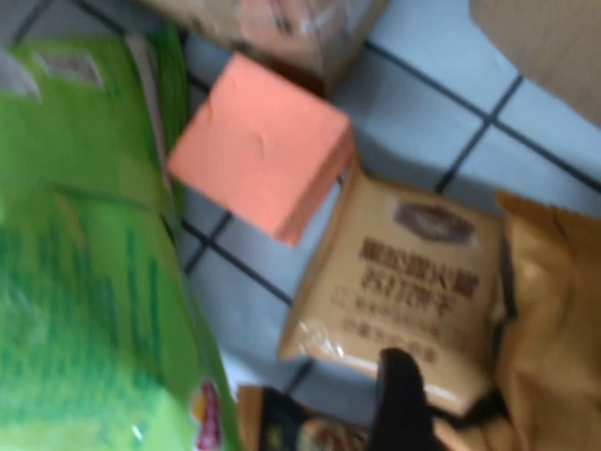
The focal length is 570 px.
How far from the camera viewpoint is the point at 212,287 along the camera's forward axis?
0.177 meters

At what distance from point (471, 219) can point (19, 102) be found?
0.111 metres

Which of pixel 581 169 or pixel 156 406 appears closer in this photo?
pixel 156 406

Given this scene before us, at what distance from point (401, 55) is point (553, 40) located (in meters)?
0.050

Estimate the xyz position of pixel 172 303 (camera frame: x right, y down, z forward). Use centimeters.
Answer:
(-2.8, 1.5, 12.8)

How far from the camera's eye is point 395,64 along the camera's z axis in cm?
17.9

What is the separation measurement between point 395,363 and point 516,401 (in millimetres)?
41

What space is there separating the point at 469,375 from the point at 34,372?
3.98 inches

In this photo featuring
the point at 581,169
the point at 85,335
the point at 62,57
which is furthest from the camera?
the point at 581,169

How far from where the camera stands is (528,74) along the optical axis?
0.167m

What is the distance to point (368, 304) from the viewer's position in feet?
0.497

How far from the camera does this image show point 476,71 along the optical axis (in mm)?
175

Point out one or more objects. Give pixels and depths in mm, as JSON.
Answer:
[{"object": "yellow-brown packet", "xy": [554, 329], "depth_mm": 131}]

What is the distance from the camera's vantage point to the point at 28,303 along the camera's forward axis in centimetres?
10.5

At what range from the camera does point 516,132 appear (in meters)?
0.172

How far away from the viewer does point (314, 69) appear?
149 mm

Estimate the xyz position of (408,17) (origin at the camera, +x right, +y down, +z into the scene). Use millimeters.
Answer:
(35, -69, 179)

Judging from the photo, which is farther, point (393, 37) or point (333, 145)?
point (393, 37)
